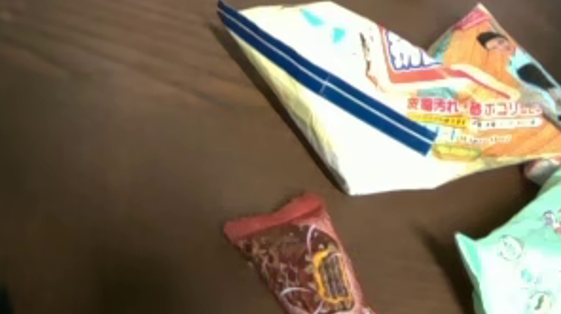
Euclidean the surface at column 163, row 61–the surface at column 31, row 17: 7.3 centimeters
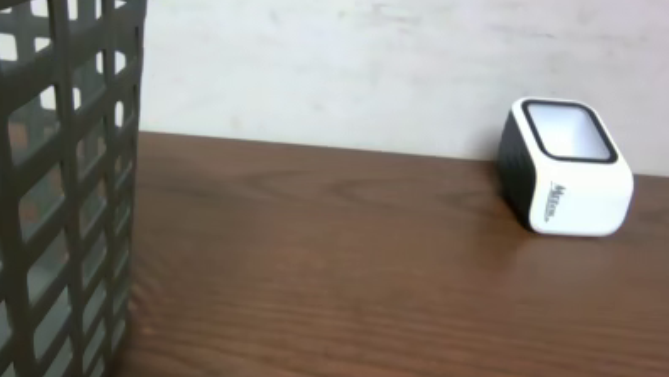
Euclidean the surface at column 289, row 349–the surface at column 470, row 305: 14.2 centimeters
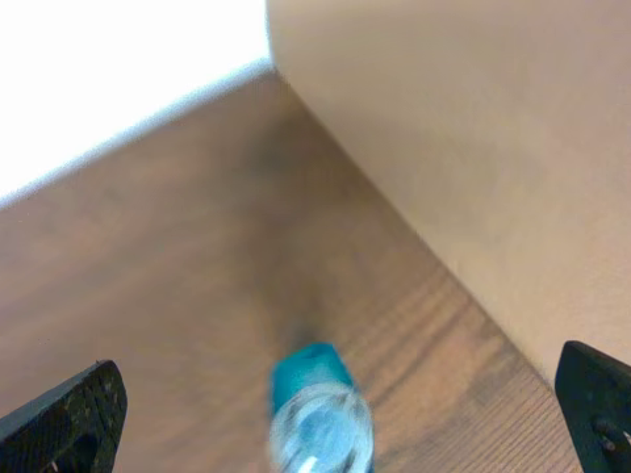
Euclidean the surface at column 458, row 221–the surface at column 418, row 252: 5.9 centimeters
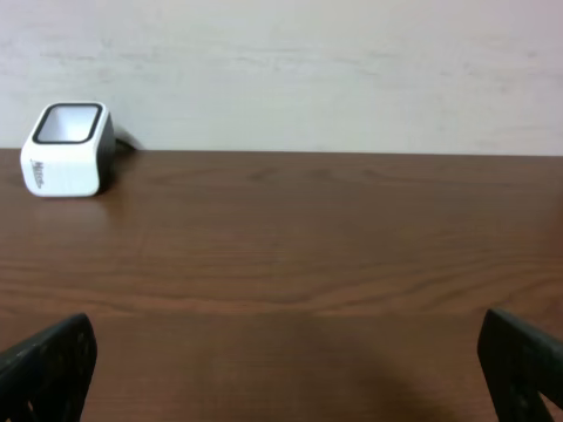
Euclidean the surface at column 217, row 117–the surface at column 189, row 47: 10.2 centimeters
